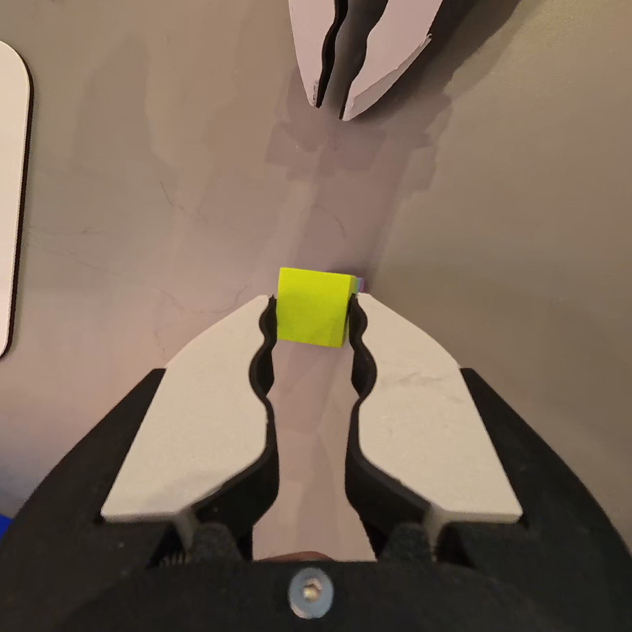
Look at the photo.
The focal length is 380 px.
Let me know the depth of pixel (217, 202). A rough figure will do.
0.24 meters

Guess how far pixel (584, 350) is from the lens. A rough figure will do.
0.20 meters

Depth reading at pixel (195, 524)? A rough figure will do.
0.06 meters

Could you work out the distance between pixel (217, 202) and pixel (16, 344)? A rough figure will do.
0.19 meters

